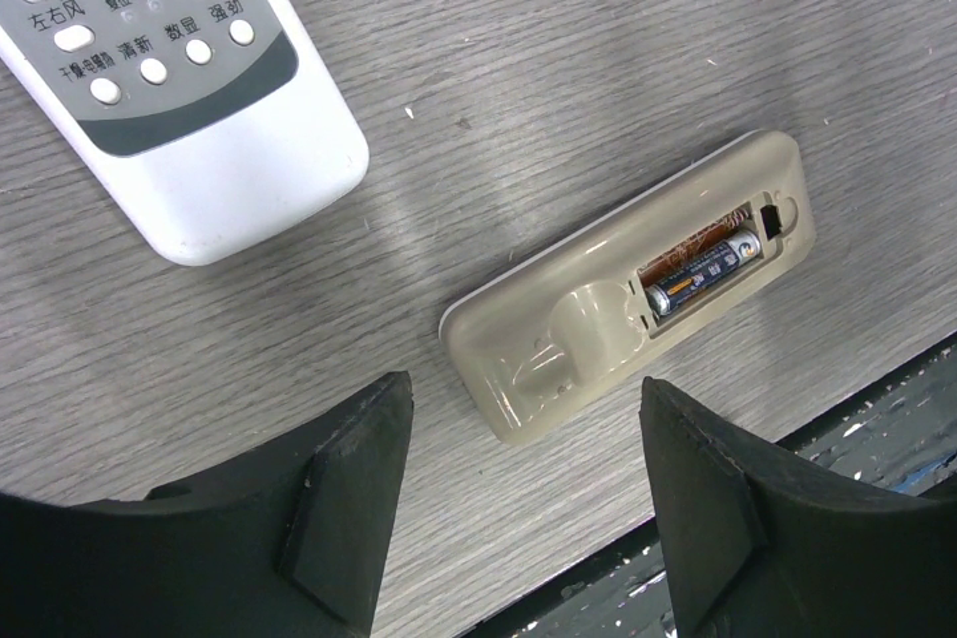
If the robot clears objects from left to right in the image, which does it pick first, the battery at (739, 246) or the white remote?
the white remote
Starting from the centre of the picture, which direction leads away from the white remote, right or left?
right
If the photo were rotated 90 degrees clockwise, which would be further left: the white remote or the battery at (739, 246)?
the battery
Cropping slivers off the image's upper edge, which object is lost sooner, the battery at (739, 246) or the white remote?
the white remote
Does the battery at (739, 246) fail to be farther from the lens than the white remote?
no
In a depth map coloured red for near and blue for far, would the battery at (739, 246) be bluer than the white remote?
yes
